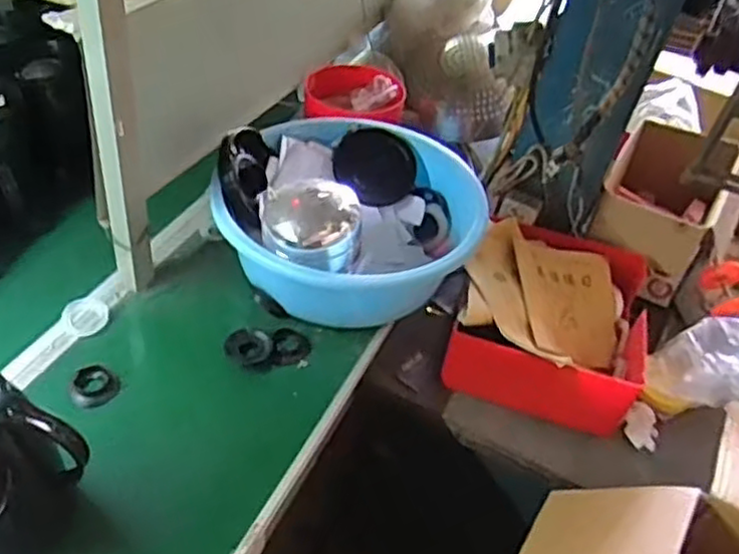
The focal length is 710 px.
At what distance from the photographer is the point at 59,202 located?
104.2 centimetres

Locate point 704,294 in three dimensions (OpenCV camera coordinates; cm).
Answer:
(66.7, 3.5, 147.7)

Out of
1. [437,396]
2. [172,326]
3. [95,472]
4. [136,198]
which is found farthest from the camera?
[437,396]

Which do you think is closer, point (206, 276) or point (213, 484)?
point (213, 484)

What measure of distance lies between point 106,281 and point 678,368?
3.020ft

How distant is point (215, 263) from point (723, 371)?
856 mm

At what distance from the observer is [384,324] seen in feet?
3.398

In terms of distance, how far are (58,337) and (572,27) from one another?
782 millimetres

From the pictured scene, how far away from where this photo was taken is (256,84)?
4.133 feet

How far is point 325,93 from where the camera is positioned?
1.245 m

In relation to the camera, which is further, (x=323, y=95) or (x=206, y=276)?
(x=323, y=95)

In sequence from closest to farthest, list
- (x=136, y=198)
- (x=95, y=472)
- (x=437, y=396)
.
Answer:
(x=95, y=472) → (x=136, y=198) → (x=437, y=396)

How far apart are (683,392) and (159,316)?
2.892 feet

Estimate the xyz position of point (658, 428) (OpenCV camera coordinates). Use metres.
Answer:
(0.482, 0.254, 1.233)

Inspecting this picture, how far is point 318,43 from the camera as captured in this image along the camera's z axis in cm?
127.6

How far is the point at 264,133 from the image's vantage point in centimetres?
104.7

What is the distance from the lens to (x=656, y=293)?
145.7cm

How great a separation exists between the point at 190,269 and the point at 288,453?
33.0 centimetres

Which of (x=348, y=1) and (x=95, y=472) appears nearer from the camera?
(x=95, y=472)

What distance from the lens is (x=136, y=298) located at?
99.7 centimetres

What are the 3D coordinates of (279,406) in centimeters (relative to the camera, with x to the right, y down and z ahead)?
(-11.9, 17.2, 93.2)

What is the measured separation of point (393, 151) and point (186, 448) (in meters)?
0.551

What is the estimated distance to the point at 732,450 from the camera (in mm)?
1036
